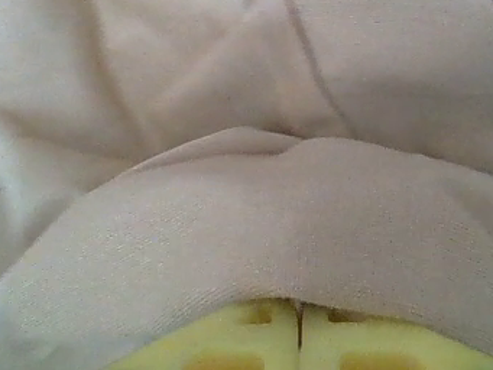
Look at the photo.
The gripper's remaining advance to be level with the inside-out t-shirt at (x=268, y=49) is 6 cm.
